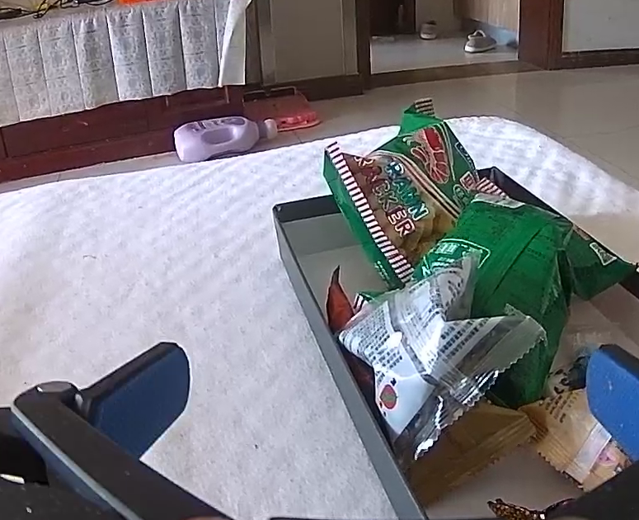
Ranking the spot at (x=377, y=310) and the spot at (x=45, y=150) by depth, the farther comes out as the spot at (x=45, y=150).
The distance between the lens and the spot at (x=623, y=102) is 2.58 metres.
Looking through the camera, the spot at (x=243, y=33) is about 2.03 metres away.
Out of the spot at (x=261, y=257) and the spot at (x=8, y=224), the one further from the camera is the spot at (x=8, y=224).
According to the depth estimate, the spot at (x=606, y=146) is 2.13 metres from the camera.
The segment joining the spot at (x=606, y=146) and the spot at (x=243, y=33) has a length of 1.41 metres.
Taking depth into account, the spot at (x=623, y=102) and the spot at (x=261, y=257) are 2.66 metres apart.
